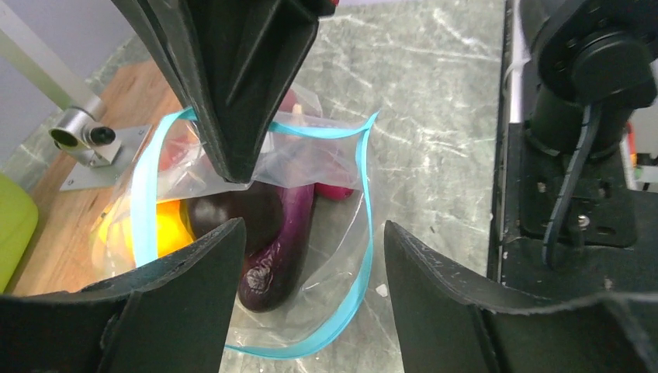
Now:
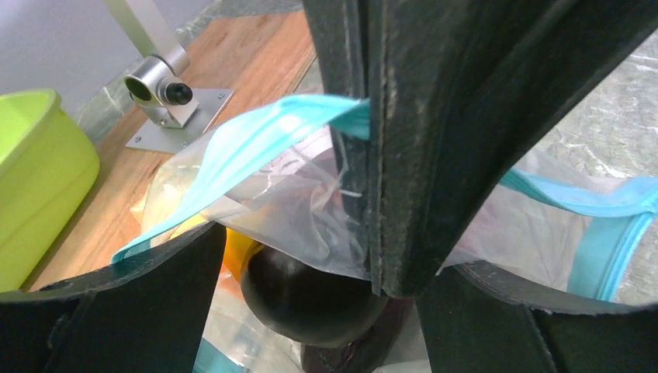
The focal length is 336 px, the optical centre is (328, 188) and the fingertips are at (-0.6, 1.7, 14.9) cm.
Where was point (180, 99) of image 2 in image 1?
[105, 140]
